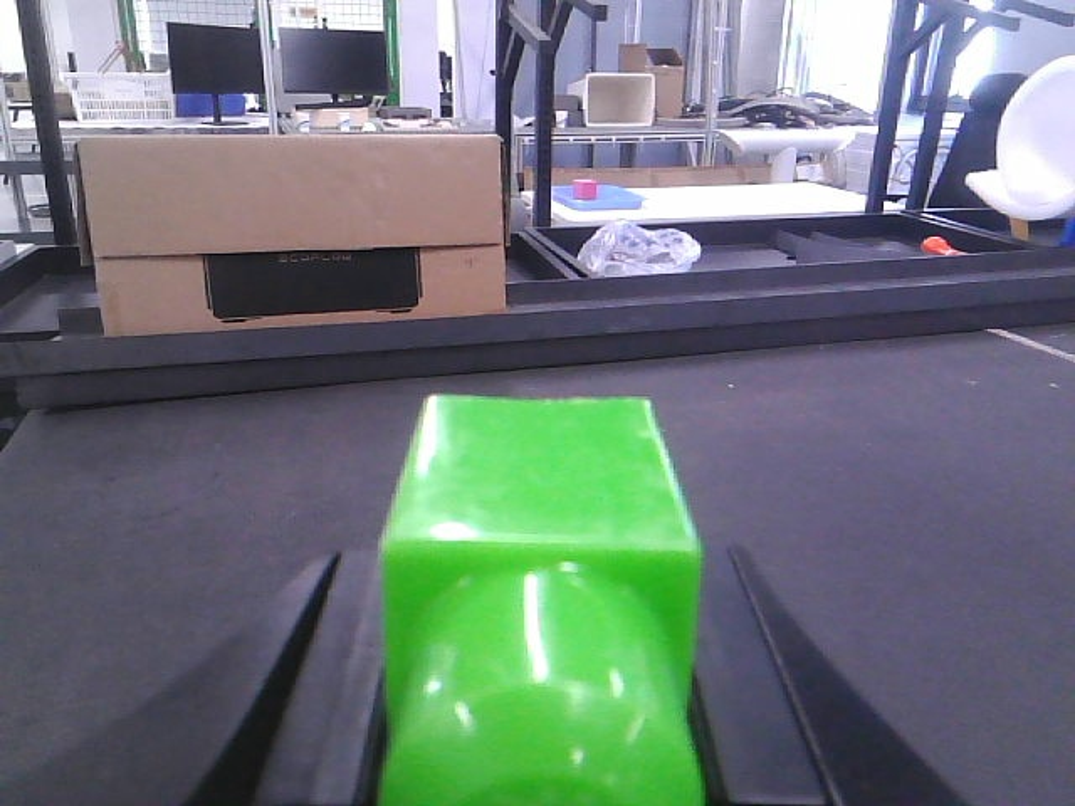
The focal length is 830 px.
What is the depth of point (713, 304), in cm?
106.5
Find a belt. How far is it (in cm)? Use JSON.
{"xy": [875, 439], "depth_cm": 85.9}
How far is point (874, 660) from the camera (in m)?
0.546
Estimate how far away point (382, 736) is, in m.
0.085
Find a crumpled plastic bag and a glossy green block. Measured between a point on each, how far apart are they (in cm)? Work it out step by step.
Crumpled plastic bag: pixel (639, 251), depth ~ 178.7 cm
Glossy green block: pixel (538, 486), depth ~ 9.7 cm
Gap across the image ~ 36.9 cm
Depth gap = 178.7 - 9.7 = 169.0 cm
Distance = sqrt(gap across the image**2 + depth gap**2) = sqrt(36.9**2 + 169.0**2) = 173.0 cm
